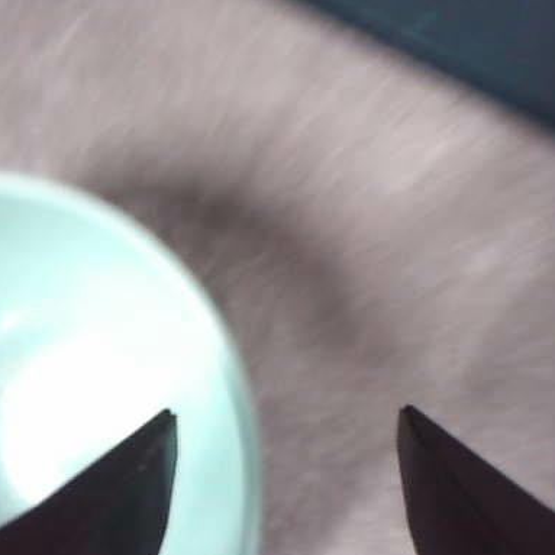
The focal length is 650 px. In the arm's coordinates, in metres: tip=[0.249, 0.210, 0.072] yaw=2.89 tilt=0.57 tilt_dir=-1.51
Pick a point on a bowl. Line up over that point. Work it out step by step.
Bowl: pixel (5, 325)
Where the gripper would land: (324, 416)
Gap right in the image: about -0.085 m
Gap up in the image: about 0.022 m
Image right, in the arm's axes = (cos(yaw), sin(yaw)) = (cos(2.89), sin(2.89)) = (-0.969, 0.249)
Image up, in the arm's axes = (-sin(yaw), cos(yaw)) = (-0.249, -0.969)
Move = gap right * image right + gap up * image up = -0.085 * (-0.969, 0.249) + 0.022 * (-0.249, -0.969) = (0.077, -0.042) m
New position = tip + move = (0.249, 0.210) + (0.077, -0.042) = (0.326, 0.168) m
Length of the move = sqrt(0.077^2 + (-0.042)^2) = 0.088 m
Lined up before moving (within 0.02 m)? 0.088 >= 0.02, so no
